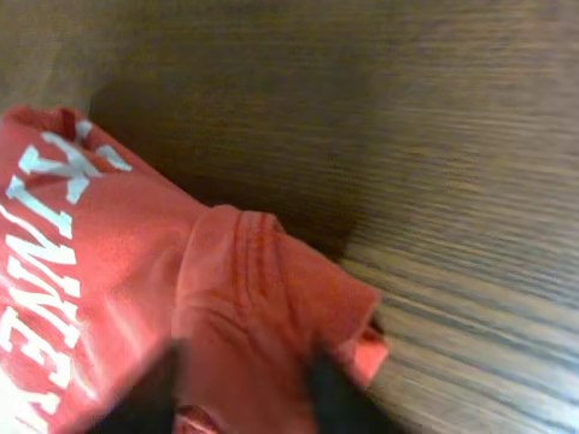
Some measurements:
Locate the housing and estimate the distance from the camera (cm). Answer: I can't see the housing here.
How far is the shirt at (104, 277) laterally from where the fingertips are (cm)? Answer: Left by 4.9 centimetres
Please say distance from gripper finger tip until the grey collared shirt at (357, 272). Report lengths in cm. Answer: I'd need a view that shows the grey collared shirt, and this one doesn't.
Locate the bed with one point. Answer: I can't answer that: there isn't a bed in the photo.
